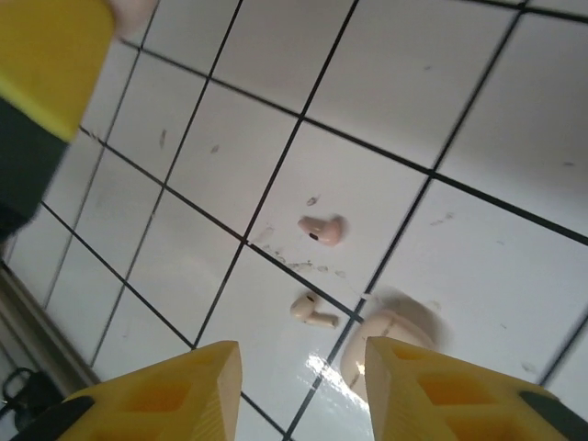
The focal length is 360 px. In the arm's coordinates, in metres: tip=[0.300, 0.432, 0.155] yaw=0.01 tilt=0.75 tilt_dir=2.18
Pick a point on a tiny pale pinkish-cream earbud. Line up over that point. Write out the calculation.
Tiny pale pinkish-cream earbud: pixel (327, 233)
Where the gripper would land: (410, 308)
Error right in the image ≈ -0.047 m
Error up in the image ≈ 0.047 m
Image right, in the arm's axes = (cos(yaw), sin(yaw)) = (cos(0.01), sin(0.01)) = (1.000, 0.010)
Image up, in the arm's axes = (-sin(yaw), cos(yaw)) = (-0.010, 1.000)
Move = error right × image right + error up × image up = -0.047 × (1.000, 0.010) + 0.047 × (-0.010, 1.000) = (-0.047, 0.047) m
Goal = tip + move = (0.300, 0.432) + (-0.047, 0.047) = (0.253, 0.479) m
Distance to move = √((-0.047)² + 0.047²) = 0.066 m
Lined up before the move (within 0.02 m)? 0.066 ≥ 0.02, so no
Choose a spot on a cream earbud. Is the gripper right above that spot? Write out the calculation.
Cream earbud: pixel (303, 311)
Where the gripper would land: (410, 308)
Error right in the image ≈ -0.066 m
Error up in the image ≈ -0.002 m
Image right, in the arm's axes = (cos(yaw), sin(yaw)) = (cos(0.01), sin(0.01)) = (1.000, 0.010)
Image up, in the arm's axes = (-sin(yaw), cos(yaw)) = (-0.010, 1.000)
Move = error right × image right + error up × image up = -0.066 × (1.000, 0.010) + (-0.002) × (-0.010, 1.000) = (-0.066, -0.003) m
Goal = tip + move = (0.300, 0.432) + (-0.066, -0.003) = (0.234, 0.429) m
Distance to move = √((-0.066)² + (-0.003)²) = 0.066 m
Lined up (within 0.02 m)? 0.066 ≥ 0.02, so no
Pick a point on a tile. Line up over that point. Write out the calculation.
Tile: pixel (409, 62)
Where the gripper would land: (410, 308)
Error right in the image ≈ 0.011 m
Error up in the image ≈ 0.151 m
Image right, in the arm's axes = (cos(yaw), sin(yaw)) = (cos(0.01), sin(0.01)) = (1.000, 0.010)
Image up, in the arm's axes = (-sin(yaw), cos(yaw)) = (-0.010, 1.000)
Move = error right × image right + error up × image up = 0.011 × (1.000, 0.010) + 0.151 × (-0.010, 1.000) = (0.009, 0.151) m
Goal = tip + move = (0.300, 0.432) + (0.009, 0.151) = (0.309, 0.583) m
Distance to move = √(0.009² + 0.151²) = 0.151 m
Lined up before the move (within 0.02 m)? 0.151 ≥ 0.02, so no
